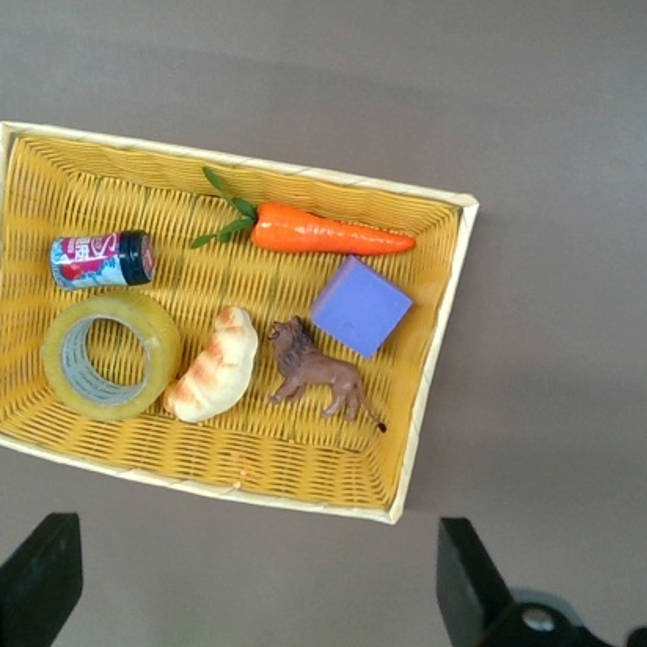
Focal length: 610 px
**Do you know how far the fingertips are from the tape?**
42.8 centimetres

